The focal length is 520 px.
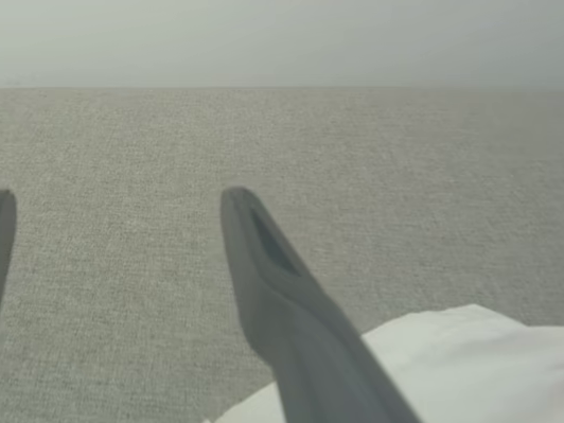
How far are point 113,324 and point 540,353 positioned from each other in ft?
0.519

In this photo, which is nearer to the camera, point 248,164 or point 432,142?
point 248,164

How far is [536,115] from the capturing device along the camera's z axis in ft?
1.333

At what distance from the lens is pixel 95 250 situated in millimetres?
251

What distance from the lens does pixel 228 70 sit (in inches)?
24.51

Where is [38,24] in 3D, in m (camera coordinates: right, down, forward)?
(-0.286, -0.225, 0.564)

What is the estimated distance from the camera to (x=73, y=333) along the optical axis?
0.211m

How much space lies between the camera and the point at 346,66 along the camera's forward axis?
63.0 centimetres

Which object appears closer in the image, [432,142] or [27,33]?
[432,142]

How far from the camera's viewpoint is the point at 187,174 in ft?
1.014

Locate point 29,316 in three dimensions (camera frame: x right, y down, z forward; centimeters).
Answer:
(-11.0, 4.8, 21.5)

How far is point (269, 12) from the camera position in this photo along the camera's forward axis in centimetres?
58.3

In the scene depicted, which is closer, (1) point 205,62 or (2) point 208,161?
(2) point 208,161

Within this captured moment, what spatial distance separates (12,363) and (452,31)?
572mm

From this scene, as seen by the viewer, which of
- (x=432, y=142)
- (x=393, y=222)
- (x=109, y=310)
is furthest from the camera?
(x=432, y=142)

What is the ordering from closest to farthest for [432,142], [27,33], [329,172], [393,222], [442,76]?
1. [393,222]
2. [329,172]
3. [432,142]
4. [27,33]
5. [442,76]

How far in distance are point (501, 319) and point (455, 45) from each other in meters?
0.472

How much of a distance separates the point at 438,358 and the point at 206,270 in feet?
0.327

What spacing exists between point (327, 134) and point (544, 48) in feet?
1.291

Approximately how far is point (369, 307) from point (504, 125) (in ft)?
0.676

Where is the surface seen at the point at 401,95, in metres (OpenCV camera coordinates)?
(0.088, -0.089, 0.429)

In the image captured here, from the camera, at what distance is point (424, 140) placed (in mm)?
362

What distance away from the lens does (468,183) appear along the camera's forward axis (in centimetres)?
32.2
